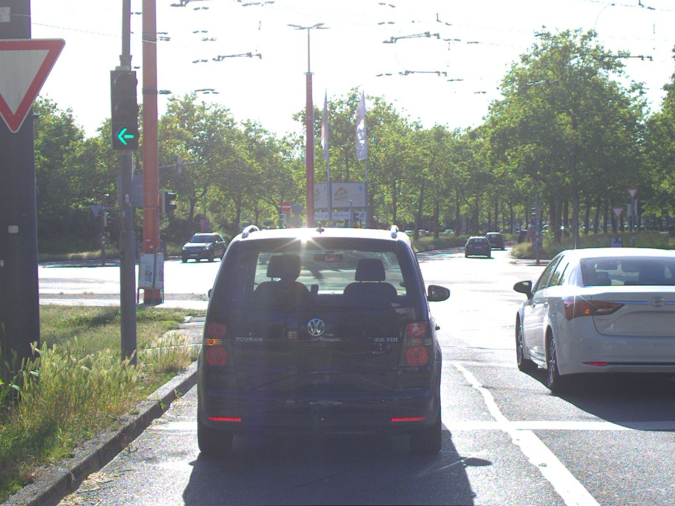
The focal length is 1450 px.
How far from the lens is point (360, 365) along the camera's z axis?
9450 millimetres

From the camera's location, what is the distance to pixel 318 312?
9.38 metres

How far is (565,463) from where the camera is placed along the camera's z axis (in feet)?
32.7

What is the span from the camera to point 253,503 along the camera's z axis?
8.92 meters

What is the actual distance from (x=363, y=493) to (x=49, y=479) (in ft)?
6.28

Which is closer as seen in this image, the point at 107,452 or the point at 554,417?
the point at 107,452

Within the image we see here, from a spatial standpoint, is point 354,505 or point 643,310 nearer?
point 354,505

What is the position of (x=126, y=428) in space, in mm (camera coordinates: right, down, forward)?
(-1557, 1287, 10693)

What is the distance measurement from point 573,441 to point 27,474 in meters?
4.55

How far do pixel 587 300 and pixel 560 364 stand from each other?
118 centimetres

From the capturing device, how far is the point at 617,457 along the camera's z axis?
33.9 feet

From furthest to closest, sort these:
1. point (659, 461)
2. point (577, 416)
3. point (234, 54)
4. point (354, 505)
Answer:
point (234, 54)
point (577, 416)
point (659, 461)
point (354, 505)

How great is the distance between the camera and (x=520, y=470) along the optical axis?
964 centimetres

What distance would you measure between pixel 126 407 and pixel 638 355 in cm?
478

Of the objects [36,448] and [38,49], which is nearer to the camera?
[36,448]

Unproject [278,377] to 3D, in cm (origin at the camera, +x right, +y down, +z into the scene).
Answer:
(-39, 81, 946)

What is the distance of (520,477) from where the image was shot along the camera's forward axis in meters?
9.48

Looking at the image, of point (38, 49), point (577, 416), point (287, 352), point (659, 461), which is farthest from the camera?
point (577, 416)

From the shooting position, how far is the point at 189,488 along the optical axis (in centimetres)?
911

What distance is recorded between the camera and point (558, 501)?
8.54 metres

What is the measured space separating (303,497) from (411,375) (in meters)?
1.24

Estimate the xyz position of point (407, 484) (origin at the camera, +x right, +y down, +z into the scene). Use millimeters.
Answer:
(446, 1465, 9189)

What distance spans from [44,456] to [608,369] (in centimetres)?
610
